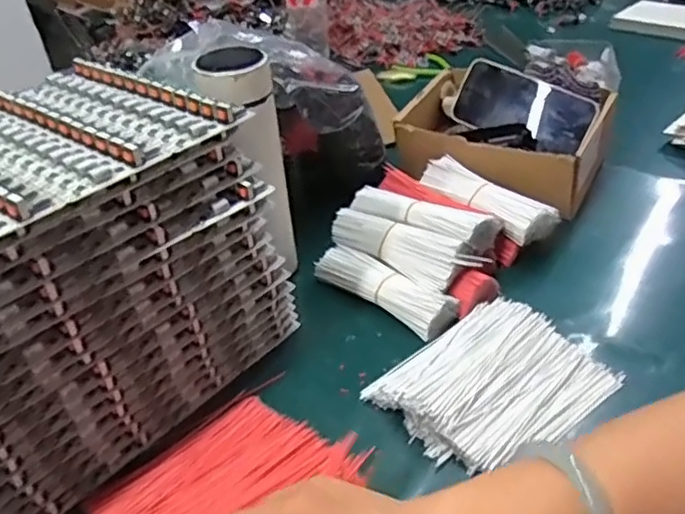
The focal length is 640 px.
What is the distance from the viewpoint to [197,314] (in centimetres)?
49.9

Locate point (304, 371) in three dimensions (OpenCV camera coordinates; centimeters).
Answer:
(-3.3, 10.0, 56.1)

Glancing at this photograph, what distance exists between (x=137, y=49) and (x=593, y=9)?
0.983 metres

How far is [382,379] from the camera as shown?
53.1cm

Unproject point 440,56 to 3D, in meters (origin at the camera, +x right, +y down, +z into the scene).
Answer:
(0.171, -0.349, 1.109)

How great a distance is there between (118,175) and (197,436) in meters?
0.216

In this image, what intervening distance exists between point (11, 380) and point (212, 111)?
216 millimetres

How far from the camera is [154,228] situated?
42.7cm

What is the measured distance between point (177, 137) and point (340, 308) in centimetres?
25.4

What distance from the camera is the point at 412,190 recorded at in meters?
0.683

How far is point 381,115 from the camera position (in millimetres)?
966

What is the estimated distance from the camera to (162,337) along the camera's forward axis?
482 mm

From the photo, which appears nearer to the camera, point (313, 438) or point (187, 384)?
point (313, 438)

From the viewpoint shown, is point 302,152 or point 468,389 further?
point 302,152

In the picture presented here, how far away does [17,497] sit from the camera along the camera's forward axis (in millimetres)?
437

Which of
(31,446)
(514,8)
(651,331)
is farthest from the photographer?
(514,8)

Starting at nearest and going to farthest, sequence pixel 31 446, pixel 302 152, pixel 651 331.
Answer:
pixel 31 446 < pixel 651 331 < pixel 302 152

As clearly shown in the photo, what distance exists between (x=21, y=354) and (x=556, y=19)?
1.258 metres

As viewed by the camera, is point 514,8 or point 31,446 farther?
point 514,8

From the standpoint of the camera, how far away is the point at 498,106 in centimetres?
76.1

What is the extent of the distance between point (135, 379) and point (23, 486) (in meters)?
0.096

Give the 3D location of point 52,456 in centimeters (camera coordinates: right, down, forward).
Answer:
(-19.6, 13.5, 44.4)

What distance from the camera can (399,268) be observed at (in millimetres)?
618
